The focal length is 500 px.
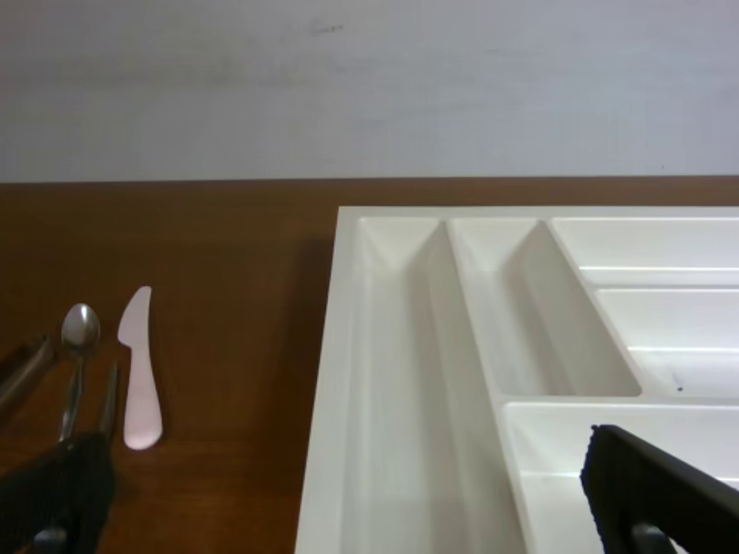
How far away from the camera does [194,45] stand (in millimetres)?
526

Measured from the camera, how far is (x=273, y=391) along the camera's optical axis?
328 millimetres

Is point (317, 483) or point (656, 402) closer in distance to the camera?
point (317, 483)

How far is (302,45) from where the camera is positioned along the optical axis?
0.525 m

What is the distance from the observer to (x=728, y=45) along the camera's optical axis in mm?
523

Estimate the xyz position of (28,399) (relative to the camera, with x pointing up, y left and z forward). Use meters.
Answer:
(-0.081, 0.226, 0.321)

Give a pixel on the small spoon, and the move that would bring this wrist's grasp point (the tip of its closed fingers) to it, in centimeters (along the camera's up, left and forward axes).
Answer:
(79,333), offset (-0.8, 21.2, 26.7)

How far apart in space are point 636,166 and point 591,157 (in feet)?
0.185

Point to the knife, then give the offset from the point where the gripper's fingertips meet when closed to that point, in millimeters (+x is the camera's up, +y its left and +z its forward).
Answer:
(136, 370), offset (-30, 155, 240)

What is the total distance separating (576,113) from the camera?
1.842 ft

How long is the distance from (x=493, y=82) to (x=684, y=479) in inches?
21.16

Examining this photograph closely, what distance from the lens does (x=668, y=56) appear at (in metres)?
0.529

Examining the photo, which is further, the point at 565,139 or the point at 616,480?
the point at 565,139

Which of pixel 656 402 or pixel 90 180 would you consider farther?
pixel 90 180

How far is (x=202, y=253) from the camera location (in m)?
0.470

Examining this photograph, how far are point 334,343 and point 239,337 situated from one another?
0.394ft

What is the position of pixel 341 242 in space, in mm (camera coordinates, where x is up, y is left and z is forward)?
(26, 22, 380)

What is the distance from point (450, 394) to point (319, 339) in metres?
0.104

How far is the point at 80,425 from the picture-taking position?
0.303 metres
